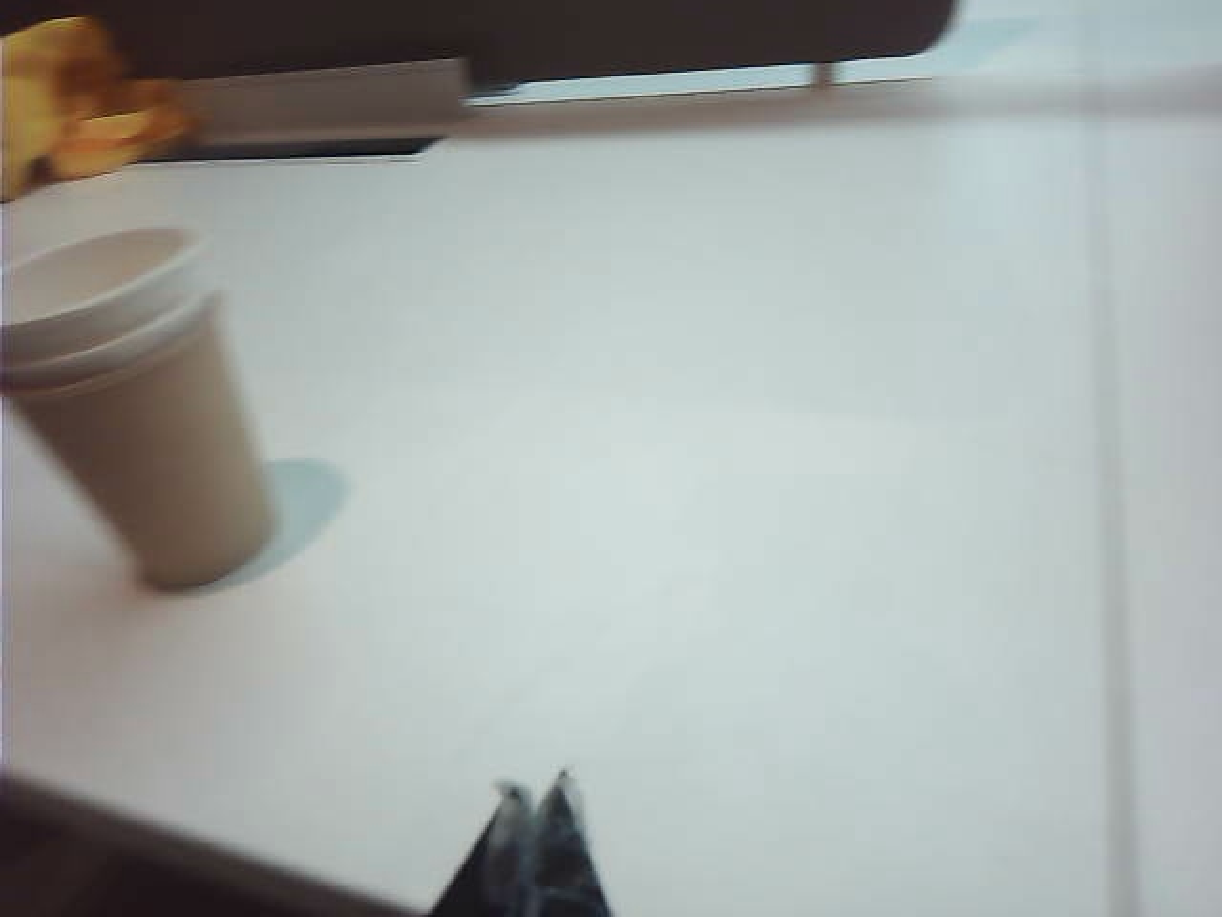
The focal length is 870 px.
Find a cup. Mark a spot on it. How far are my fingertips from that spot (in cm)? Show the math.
Where the fingertips would meet: at (540, 794), depth ~ 9.6 cm
Cup: at (117, 373), depth ~ 27.1 cm
Forward = object depth - fingertip depth = 27.1 - 9.6 = 17.5 cm
Right of the fingertips ~ -14.8 cm
Down from the fingertips ~ -6.3 cm
Distance = sqrt(forward**2 + right**2 + down**2) = sqrt(17.5**2 + (-14.8)**2 + (-6.3)**2) = 23.8 cm
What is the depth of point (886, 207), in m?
0.514
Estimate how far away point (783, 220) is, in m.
0.524
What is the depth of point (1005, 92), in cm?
65.2
